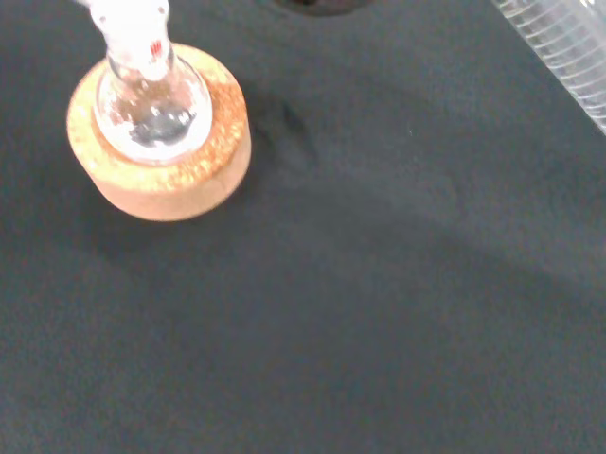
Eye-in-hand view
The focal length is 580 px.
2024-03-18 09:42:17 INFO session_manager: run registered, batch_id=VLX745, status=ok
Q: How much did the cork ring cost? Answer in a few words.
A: Can't tell from the photo
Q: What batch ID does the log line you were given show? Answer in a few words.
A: VLX745
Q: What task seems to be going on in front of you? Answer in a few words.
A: Possibly handling laboratory glassware
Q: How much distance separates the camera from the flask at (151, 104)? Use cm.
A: approx. 24.9cm
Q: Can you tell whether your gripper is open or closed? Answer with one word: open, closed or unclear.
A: Unclear
